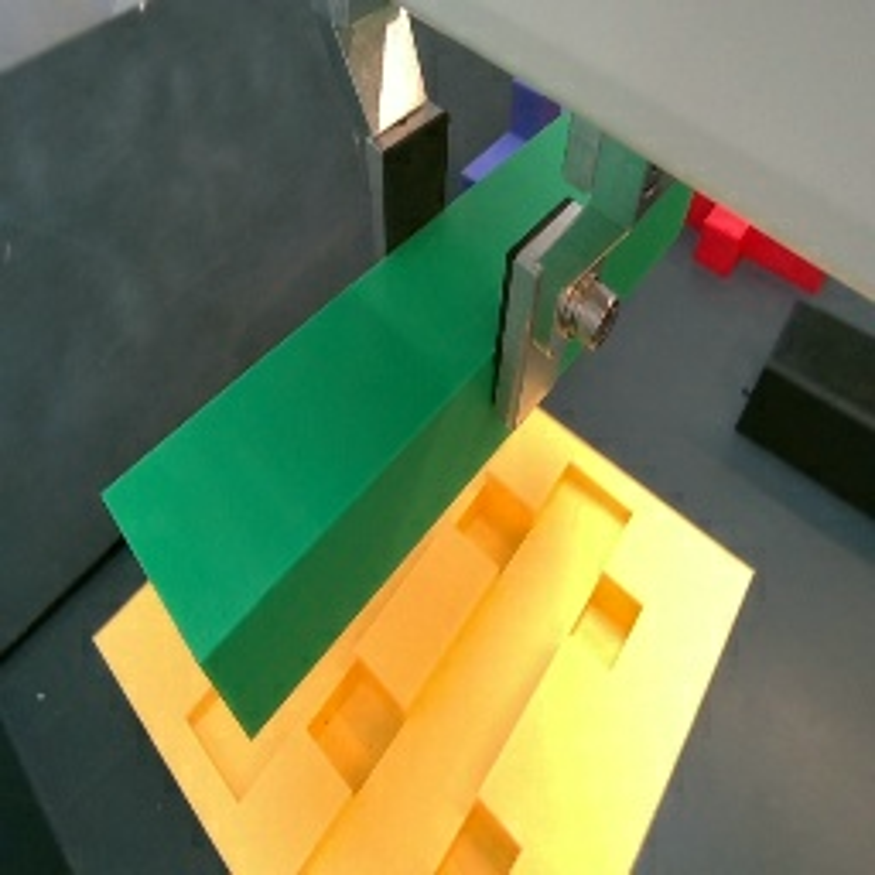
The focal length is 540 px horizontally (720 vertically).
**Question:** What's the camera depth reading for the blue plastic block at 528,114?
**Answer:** About 42.6 centimetres from the camera.

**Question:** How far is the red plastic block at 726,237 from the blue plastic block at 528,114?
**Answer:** Estimated: 18.1 centimetres.

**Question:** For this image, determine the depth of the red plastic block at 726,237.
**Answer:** Approximately 43.9 centimetres.

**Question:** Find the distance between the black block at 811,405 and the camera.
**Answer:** I'd say 33.0 centimetres.

